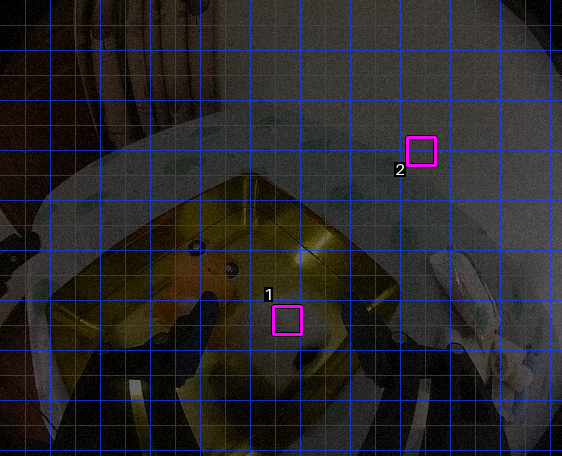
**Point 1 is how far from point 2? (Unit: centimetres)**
35.9

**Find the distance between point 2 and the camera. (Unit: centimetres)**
29.6

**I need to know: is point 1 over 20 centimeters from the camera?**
no

